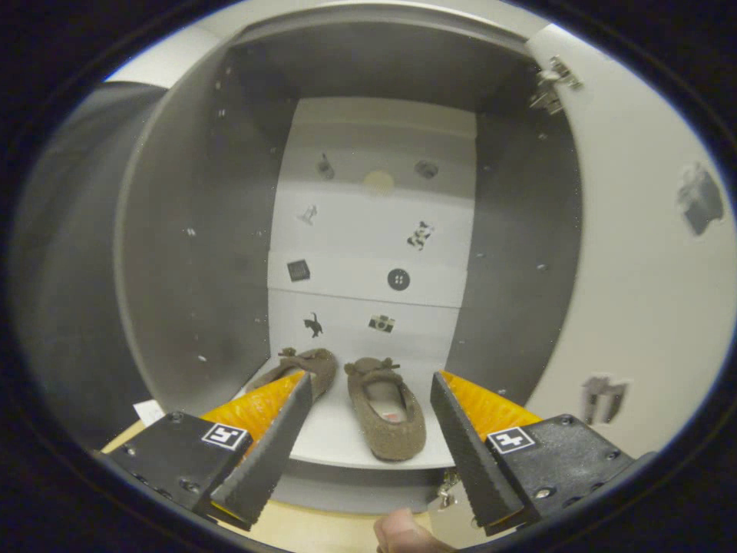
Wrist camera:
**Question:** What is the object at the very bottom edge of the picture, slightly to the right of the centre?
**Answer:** Part of a person's hand

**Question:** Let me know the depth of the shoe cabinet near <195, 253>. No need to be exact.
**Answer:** About 22 cm.

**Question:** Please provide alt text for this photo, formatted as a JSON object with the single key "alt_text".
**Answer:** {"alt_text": "Wide-angle view from between two gripper jaws into an open cabinet, with a pair of brown slippers on its white shelf and small pictures on the back panel."}

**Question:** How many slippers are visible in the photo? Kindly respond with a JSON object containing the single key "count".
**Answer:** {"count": 2}

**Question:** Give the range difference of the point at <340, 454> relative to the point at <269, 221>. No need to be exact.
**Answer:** About -18 cm.

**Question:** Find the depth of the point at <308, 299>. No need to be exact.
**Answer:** About 43 cm.

